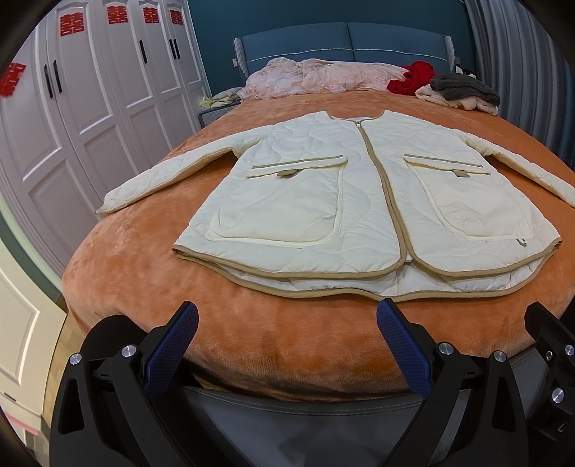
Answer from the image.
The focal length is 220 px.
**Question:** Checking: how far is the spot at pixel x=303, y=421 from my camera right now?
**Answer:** 14.3 centimetres.

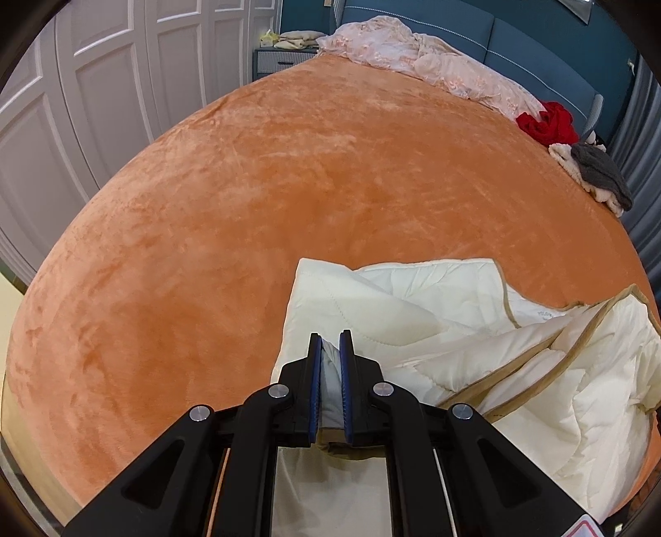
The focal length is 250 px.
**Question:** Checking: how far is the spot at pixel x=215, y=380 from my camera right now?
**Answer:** 15.8 centimetres.

